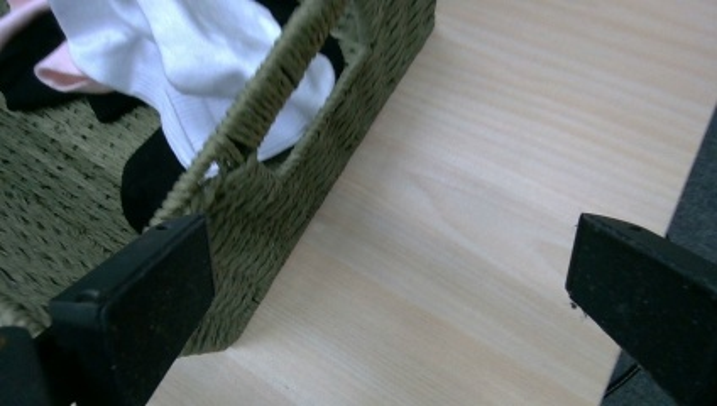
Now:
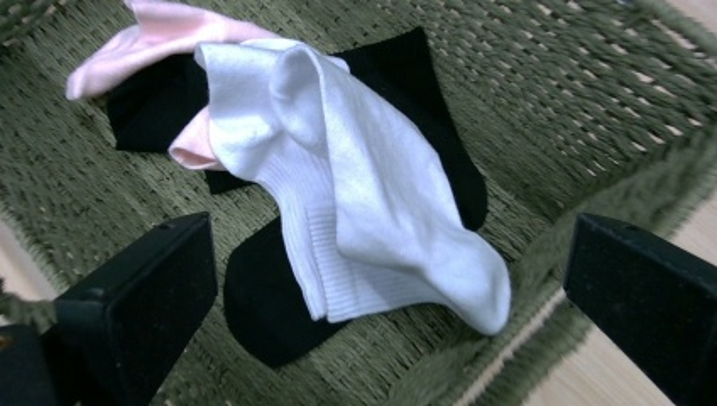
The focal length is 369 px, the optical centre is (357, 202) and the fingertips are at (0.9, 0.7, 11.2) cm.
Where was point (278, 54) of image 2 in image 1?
out of view
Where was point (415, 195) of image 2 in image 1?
[241, 33]
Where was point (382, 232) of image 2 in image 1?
[196, 48]
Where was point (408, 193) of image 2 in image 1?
[230, 29]
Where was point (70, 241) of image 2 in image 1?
out of view
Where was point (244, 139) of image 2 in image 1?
[99, 45]
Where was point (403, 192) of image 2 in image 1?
[223, 26]
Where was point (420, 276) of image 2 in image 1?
[241, 76]
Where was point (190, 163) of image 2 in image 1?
[61, 84]
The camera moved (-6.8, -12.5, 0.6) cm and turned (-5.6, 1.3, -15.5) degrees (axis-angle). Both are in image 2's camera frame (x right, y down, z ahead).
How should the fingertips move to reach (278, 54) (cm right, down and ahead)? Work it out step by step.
In image 1: out of view, so can't triangulate
Estimated depth ≈ 19.6 cm
Right of the camera = (x − centre x) × depth ÷ focal length = (278 − 357) × 19.6 ÷ 369 = -4.2 cm
Down from the camera = (y − centre y) × depth ÷ focal length = (54 − 202) × 19.6 ÷ 369 = -7.9 cm
From the fingertips = (right, down, depth) − fingertips = (-4.2, -7.9, 19.6) − (0.9, 0.7, 11.2) = (-5.1, -8.6, 8.4) cm
Is that point where the fingertips would close? no
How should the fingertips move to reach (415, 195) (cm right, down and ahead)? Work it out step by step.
In image 1: (241, 33)
Lens distortion: small
Without the rotation = (241, 33) rotated by (5.6, -1.3, 15.5) degrees = (283, -42)
Shift in y = -42 − 195 = -237 px
Pixels from centre = -42 − 202 = -244 px
Depth = (focal length × move down − pixels from centre × move ahead) ÷ shift = (369 × (-12.5) − (-244) × 0.6) ÷ (-237) = (-4612.5 − (-146.4)) ÷ (-237) = -4466.1 ÷ (-237) = 18.8 cm
Right of the camera = (x − centre x) × depth ÷ focal length = (415 − 357) × 18.8 ÷ 369 = 3.0 cm
Down from the camera = (y − centre y) × depth ÷ focal length = (195 − 202) × 18.8 ÷ 369 = -0.4 cm
From the fingertips = (right, down, depth) − fingertips = (3.0, -0.4, 18.8) − (0.9, 0.7, 11.2) = (2.1, -1.1, 7.6) cm
Is that point where the fingertips would close? no
